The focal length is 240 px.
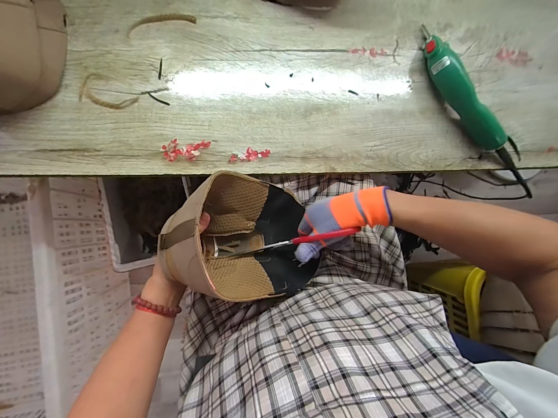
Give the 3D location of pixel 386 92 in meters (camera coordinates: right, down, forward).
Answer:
(0.191, -0.207, 0.427)

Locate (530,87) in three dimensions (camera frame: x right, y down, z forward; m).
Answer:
(0.482, -0.233, 0.459)

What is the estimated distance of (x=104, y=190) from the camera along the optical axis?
0.715 m

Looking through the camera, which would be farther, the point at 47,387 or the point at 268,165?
the point at 47,387

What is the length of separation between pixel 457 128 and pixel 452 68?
3.95 inches

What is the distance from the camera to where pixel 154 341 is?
0.306 m

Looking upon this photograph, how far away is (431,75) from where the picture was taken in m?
0.426

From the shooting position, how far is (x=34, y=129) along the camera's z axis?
35.3 centimetres

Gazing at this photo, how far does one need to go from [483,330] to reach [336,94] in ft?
1.979

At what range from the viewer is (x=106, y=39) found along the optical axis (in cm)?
37.9

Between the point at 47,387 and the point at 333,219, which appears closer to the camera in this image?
the point at 333,219

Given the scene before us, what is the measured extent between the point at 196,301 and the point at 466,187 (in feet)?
3.919

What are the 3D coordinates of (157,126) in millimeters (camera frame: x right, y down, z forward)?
(-191, -129, 375)

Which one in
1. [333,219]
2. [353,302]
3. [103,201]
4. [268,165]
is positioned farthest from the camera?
[103,201]

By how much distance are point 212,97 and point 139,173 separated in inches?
6.60

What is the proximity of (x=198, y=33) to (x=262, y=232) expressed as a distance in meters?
0.347

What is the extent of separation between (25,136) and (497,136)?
0.742 m

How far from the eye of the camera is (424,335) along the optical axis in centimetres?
20.8

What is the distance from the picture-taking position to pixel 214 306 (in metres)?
0.365

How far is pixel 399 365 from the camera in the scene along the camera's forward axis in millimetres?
187

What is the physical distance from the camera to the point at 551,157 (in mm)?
461

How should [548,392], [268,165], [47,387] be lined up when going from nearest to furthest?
[548,392] → [268,165] → [47,387]

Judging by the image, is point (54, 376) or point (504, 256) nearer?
point (504, 256)
